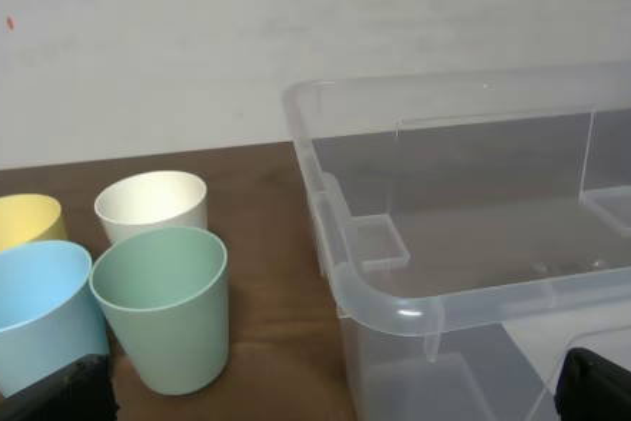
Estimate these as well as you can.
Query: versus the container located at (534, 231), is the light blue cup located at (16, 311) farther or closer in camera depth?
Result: closer
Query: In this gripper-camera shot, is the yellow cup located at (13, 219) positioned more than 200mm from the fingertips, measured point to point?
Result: yes
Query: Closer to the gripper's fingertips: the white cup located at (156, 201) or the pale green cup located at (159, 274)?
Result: the pale green cup
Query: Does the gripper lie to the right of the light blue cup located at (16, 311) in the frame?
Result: yes
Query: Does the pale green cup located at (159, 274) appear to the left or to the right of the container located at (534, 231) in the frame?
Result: left
